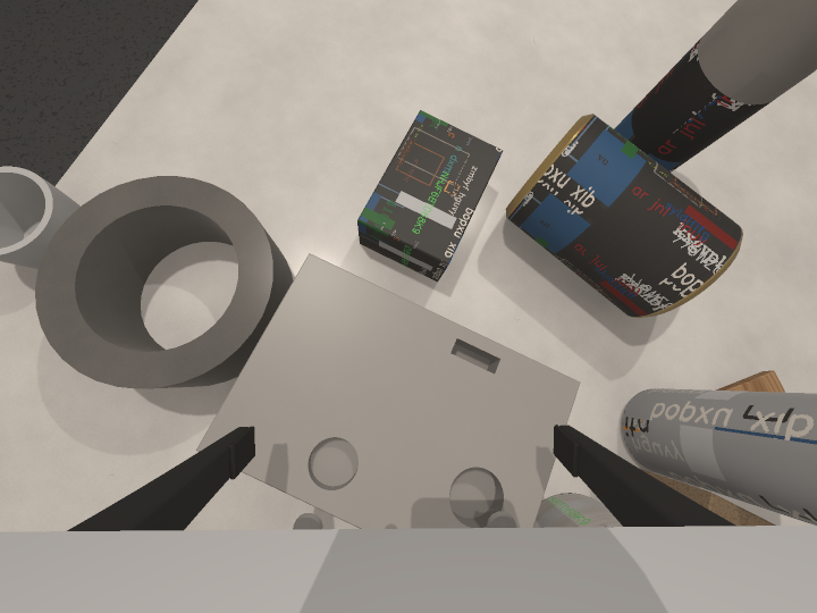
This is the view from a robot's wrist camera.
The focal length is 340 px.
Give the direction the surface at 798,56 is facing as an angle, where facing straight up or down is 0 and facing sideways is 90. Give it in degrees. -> 69°.
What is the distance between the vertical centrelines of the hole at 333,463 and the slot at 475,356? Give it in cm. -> 7.8 centimetres.
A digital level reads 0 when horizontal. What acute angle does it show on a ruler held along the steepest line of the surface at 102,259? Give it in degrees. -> 90°.
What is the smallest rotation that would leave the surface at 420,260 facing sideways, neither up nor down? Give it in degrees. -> 0°.
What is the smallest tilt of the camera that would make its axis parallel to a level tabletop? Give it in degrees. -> 77°.
